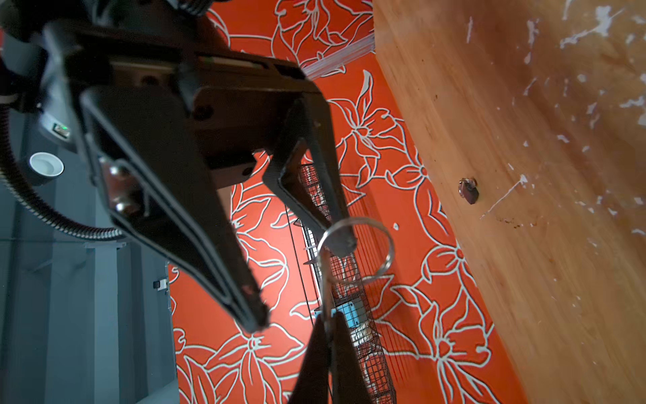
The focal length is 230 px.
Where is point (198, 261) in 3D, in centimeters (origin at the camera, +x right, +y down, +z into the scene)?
(-5.2, 2.5, 8.9)

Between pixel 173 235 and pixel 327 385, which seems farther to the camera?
pixel 173 235

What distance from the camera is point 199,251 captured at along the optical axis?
0.093 m

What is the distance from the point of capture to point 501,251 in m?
0.376

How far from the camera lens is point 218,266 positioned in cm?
7.5

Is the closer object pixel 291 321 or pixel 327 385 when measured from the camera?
pixel 327 385

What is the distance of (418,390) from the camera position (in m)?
0.577

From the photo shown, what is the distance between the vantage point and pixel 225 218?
7.5cm

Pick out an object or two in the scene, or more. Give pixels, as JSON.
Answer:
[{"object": "thin wire key ring", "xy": [357, 220]}]

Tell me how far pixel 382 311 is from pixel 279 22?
819 mm

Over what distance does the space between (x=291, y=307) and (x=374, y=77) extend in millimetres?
746

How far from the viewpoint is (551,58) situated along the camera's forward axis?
181 mm

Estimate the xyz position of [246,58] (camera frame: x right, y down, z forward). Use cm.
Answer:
(-3.8, -5.8, 10.4)

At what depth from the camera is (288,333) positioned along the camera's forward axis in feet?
2.194

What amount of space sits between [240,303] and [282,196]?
0.252 feet

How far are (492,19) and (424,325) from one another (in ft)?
2.041

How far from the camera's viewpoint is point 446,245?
62.0cm

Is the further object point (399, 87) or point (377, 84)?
point (377, 84)
